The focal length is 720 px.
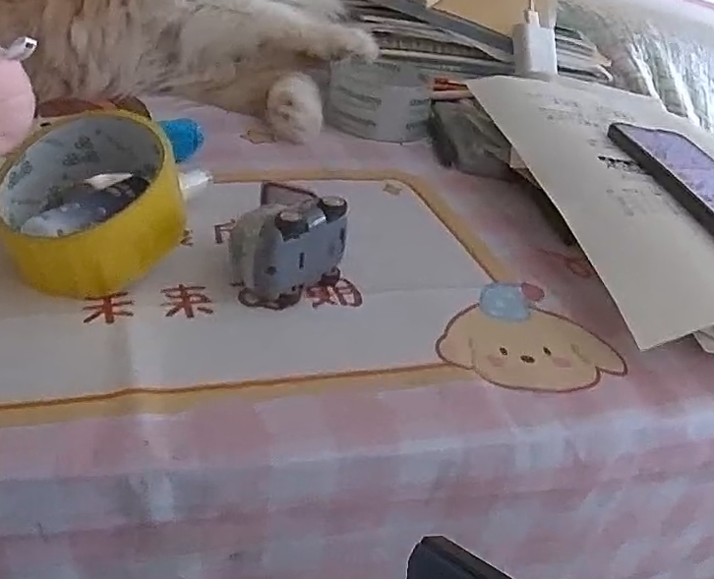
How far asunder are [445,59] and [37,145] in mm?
361

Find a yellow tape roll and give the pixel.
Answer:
(86, 217)

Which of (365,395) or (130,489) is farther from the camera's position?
(365,395)

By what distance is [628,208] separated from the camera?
1.328 ft

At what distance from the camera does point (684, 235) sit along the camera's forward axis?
0.388 meters

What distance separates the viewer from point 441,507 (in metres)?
0.295

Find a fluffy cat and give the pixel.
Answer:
(95, 21)

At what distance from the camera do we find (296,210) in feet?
1.087

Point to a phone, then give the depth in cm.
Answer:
[706, 193], 41.7 cm

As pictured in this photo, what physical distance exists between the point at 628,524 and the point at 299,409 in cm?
19.8

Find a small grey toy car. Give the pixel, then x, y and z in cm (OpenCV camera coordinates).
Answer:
(288, 242), at (-3.0, -2.1, 32.2)

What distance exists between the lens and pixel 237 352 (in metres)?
0.303

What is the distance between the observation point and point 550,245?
1.446ft

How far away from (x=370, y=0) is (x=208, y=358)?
1.421 ft

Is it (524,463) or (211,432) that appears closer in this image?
(211,432)

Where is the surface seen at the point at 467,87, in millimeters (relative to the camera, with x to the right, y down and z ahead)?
(91, -156, 558)

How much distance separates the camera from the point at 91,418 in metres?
0.256

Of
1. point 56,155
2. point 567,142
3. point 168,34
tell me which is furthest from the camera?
point 168,34

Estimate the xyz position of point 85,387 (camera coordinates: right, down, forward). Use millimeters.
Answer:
(-105, 38, 269)

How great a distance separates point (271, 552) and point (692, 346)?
25.2 cm

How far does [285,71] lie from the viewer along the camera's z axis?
550mm
